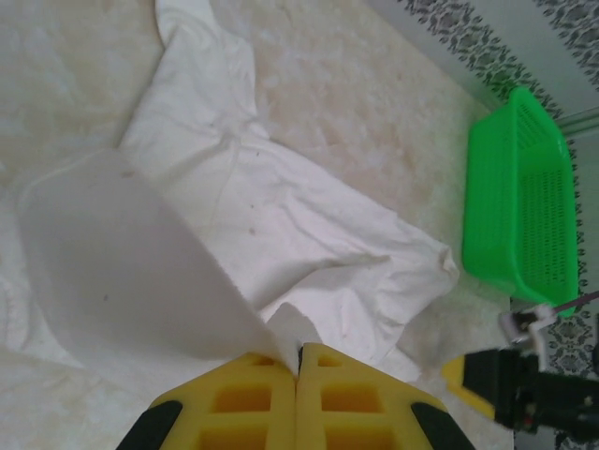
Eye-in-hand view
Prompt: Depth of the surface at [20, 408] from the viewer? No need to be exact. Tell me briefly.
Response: Close to 25cm.

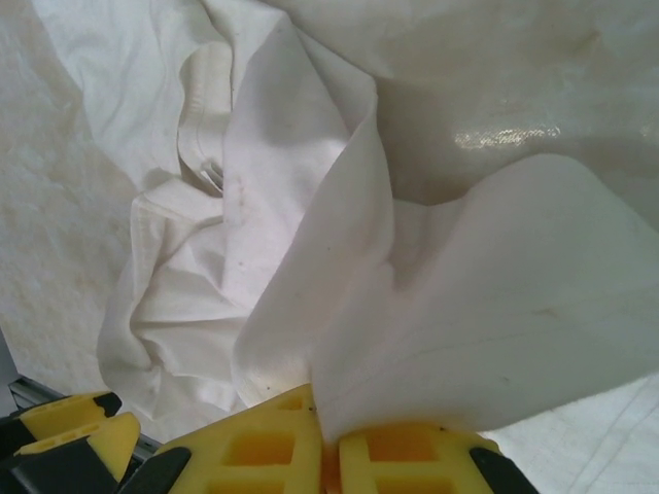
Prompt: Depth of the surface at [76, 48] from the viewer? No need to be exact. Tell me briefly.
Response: Close to 30cm.

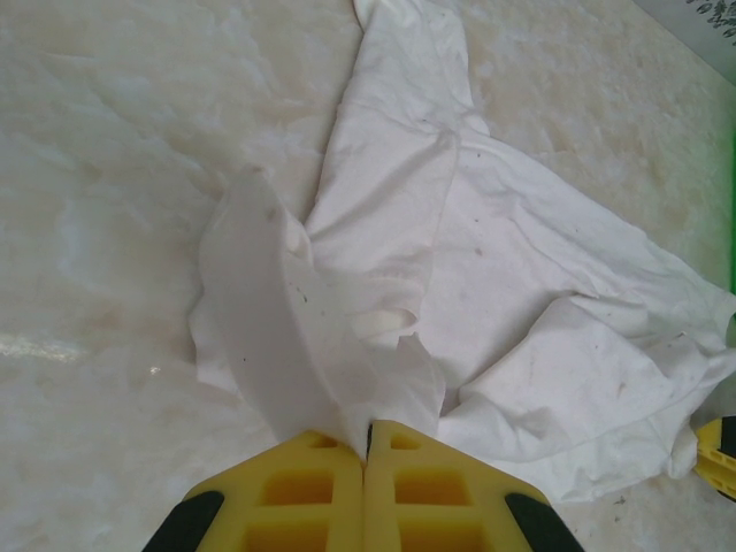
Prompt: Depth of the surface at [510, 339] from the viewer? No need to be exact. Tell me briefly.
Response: Close to 37cm.

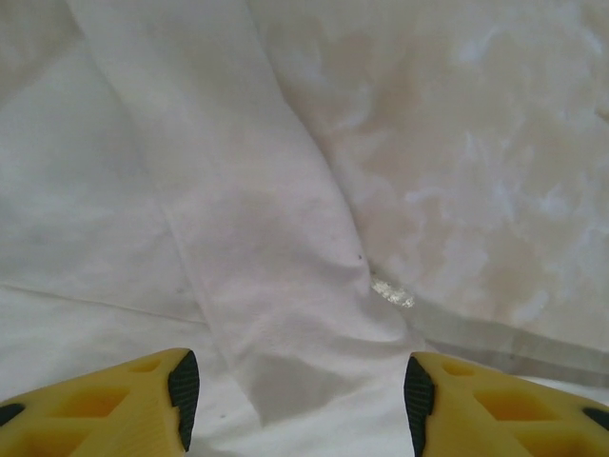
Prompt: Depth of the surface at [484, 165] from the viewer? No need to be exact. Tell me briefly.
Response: Close to 18cm.

